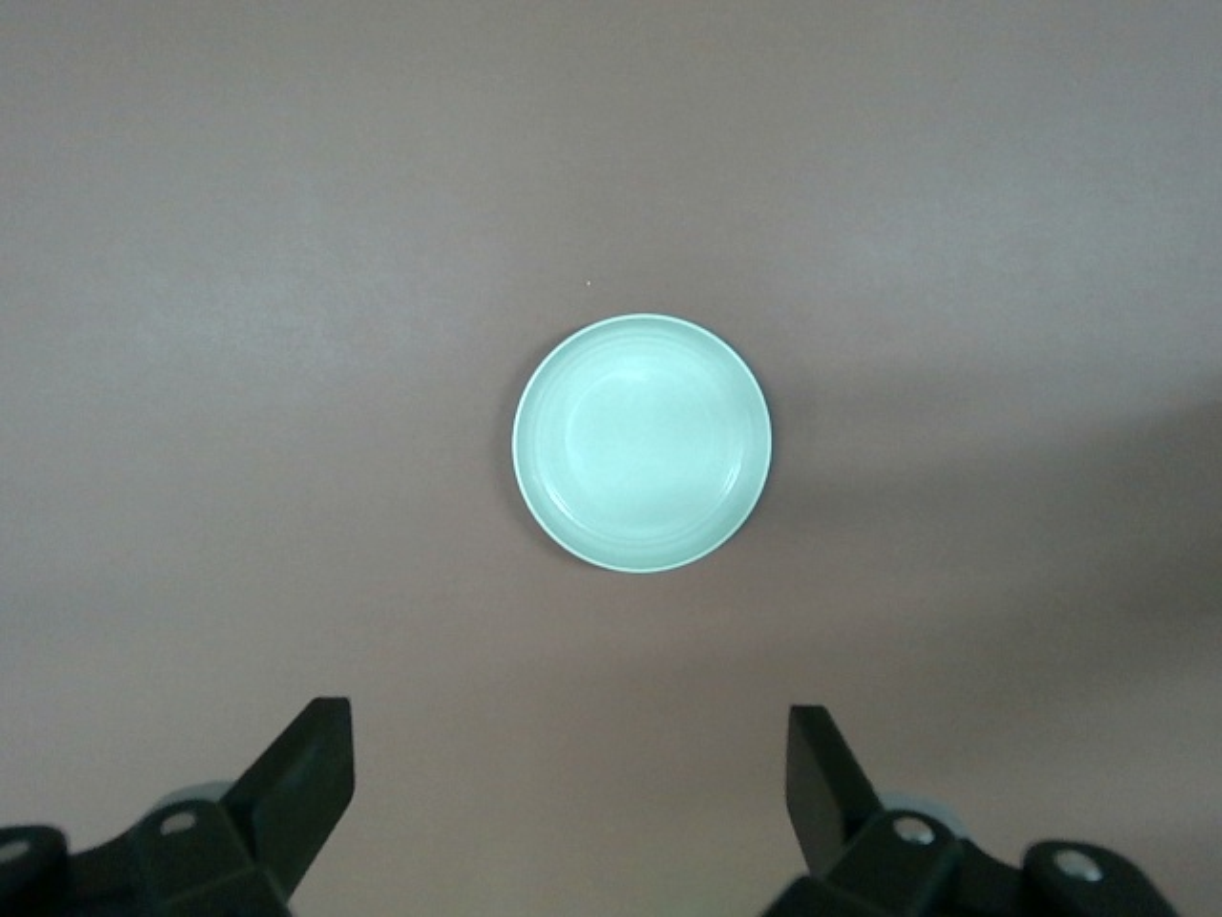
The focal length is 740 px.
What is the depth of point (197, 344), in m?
0.520
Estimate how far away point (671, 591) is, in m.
0.548
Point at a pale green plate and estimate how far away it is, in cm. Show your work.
Location: (642, 434)
Edges: (642, 314), (642, 572)
Apparent size = 572 - 314 = 258 px
True size ≈ 18.1 cm
Distance = focal length × true size / apparent size = 740 × 18.1 / 258 = 51.9 cm
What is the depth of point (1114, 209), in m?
0.504
